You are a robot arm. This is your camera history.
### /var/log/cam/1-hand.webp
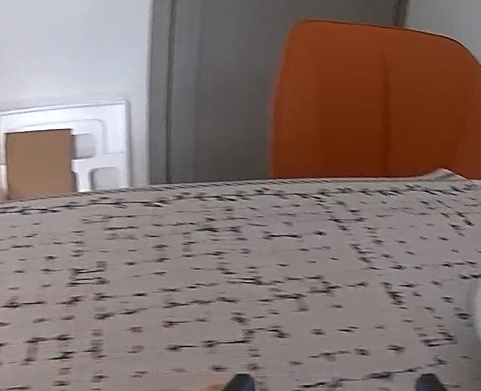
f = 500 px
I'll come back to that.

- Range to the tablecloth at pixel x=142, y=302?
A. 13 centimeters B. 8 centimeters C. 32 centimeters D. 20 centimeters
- C. 32 centimeters
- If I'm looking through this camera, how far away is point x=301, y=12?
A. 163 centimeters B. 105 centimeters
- A. 163 centimeters
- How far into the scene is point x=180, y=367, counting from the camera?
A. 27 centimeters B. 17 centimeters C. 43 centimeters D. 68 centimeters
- A. 27 centimeters
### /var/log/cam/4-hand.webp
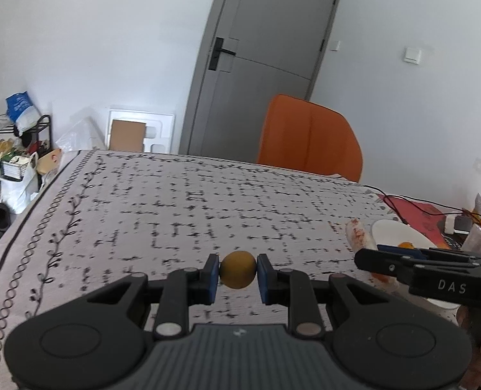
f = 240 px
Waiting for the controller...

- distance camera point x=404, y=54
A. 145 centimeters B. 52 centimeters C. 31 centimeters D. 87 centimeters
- D. 87 centimeters
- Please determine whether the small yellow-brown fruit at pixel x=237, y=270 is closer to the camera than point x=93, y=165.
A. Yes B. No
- A. Yes
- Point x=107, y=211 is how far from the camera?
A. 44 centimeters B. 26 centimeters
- B. 26 centimeters
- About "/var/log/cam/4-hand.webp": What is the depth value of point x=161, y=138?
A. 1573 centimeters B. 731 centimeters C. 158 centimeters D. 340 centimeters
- C. 158 centimeters
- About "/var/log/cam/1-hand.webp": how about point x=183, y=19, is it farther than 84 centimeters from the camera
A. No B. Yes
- B. Yes
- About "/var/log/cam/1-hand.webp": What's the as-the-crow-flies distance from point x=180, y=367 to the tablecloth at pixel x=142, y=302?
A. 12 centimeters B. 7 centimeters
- B. 7 centimeters
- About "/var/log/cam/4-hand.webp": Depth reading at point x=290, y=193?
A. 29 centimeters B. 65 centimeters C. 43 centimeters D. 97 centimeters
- C. 43 centimeters
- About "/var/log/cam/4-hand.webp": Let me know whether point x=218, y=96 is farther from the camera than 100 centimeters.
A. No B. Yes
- B. Yes
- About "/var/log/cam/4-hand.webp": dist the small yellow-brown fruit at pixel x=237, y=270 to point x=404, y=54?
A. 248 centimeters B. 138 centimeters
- B. 138 centimeters
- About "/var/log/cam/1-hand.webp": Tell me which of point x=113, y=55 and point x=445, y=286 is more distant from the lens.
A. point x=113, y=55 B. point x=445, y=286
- A. point x=113, y=55
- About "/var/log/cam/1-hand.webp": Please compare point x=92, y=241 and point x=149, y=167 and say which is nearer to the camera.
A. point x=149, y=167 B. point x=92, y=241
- B. point x=92, y=241
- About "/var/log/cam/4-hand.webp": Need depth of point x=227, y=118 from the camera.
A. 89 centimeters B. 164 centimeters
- B. 164 centimeters
